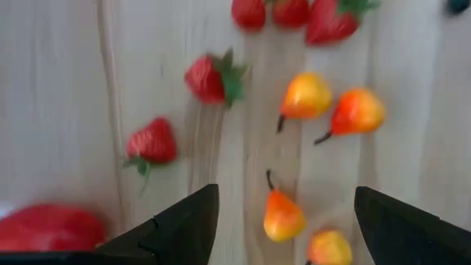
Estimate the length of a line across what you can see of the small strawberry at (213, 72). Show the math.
Physical size ≈ 3.4 cm
Edges: (199, 57), (237, 98)
Size in the image = √((237 - 199)² + (98 - 57)²) = 56 px
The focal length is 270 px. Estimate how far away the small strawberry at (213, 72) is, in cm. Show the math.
Depth = focal length × physical size / size in the image = 270 × 3.4 / 56 = 16.4 cm
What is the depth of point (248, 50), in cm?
18.5
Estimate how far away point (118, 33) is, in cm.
18.5
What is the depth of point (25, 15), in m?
0.18
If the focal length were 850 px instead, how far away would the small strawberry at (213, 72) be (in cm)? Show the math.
Depth = focal length × physical size / size in the image = 850 × 3.4 / 56 = 51.6 cm
